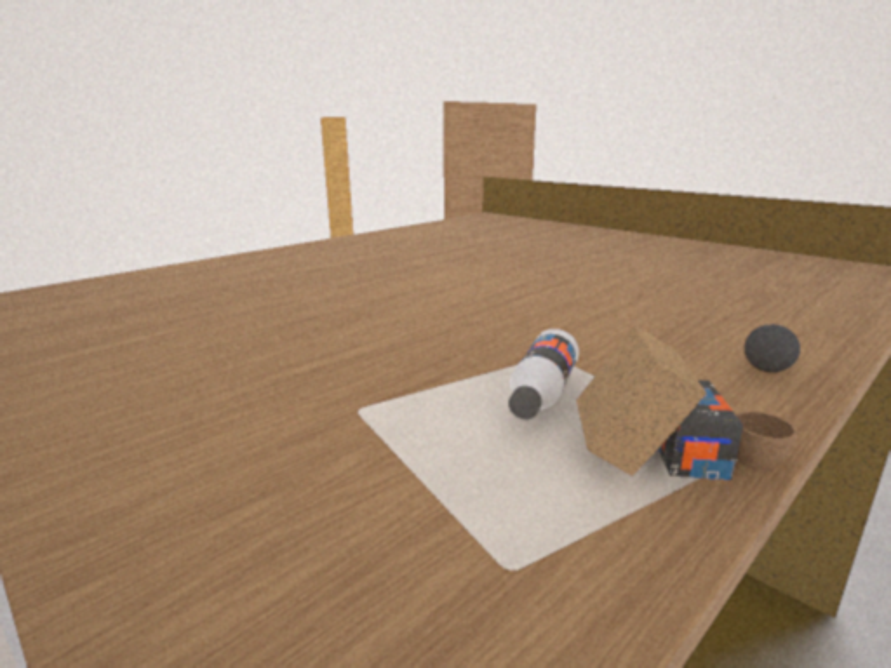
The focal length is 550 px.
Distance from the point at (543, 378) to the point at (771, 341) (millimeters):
283
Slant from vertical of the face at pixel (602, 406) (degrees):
31
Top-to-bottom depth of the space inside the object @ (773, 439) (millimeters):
29
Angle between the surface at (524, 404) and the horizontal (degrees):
89
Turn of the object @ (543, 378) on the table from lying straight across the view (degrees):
67
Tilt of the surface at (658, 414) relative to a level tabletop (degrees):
90
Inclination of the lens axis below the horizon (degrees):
21
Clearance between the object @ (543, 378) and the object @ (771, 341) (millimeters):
197
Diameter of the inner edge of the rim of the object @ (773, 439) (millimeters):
43
